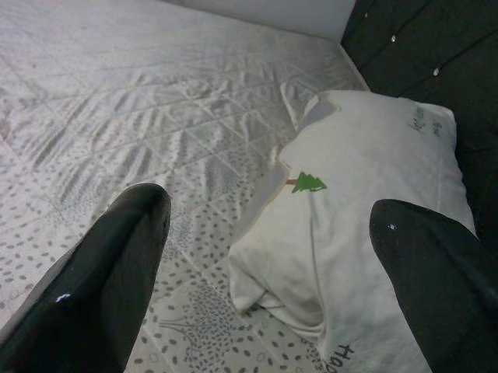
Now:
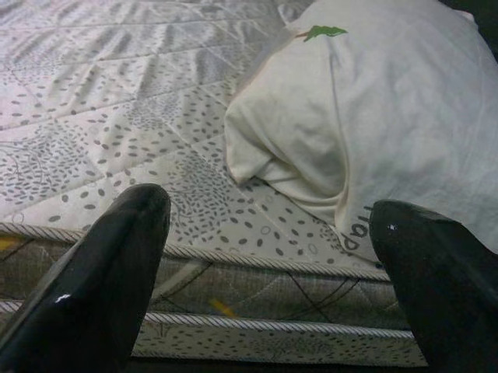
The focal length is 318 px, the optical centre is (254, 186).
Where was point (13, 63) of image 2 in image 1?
[60, 202]
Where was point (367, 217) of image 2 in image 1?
[341, 353]
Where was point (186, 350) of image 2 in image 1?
out of view
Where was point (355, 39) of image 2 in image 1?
[332, 196]
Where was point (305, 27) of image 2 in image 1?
[295, 168]
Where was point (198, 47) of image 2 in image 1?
[208, 155]
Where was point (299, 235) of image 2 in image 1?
[288, 359]
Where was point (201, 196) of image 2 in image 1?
[209, 327]
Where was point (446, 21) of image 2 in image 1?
[413, 159]
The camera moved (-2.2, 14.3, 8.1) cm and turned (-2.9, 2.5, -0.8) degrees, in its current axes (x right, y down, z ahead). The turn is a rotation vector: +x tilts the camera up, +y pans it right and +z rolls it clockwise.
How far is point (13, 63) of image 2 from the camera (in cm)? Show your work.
Same point in image 1: (60, 202)
Lens distortion: small
Without the rotation = (60, 202) rotated by (2.9, -2.5, 0.8) degrees = (41, 183)
Shift in y = 183 - 63 = 120 px
Pixels from centre = 183 - 186 = -3 px
Depth = (focal length × move down - pixels from centre × move ahead) / shift = (318 × 14.3 - (-3) × 8.1) / 120 = (4547.4 - (-24.3)) / 120 = 4571.7 / 120 = 38.1 cm
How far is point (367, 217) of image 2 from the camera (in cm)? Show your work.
Same point in image 1: (341, 353)
Lens distortion: small
Without the rotation = (341, 353) rotated by (2.9, -2.5, 0.8) degrees = (322, 332)
Shift in y = 332 - 217 = 115 px
Pixels from centre = 332 - 186 = 146 px
Depth = (focal length × move down - pixels from centre × move ahead) / shift = (318 × 14.3 - 146 × 8.1) / 115 = (4547.4 - 1182.6) / 115 = 3364.8 / 115 = 29.3 cm
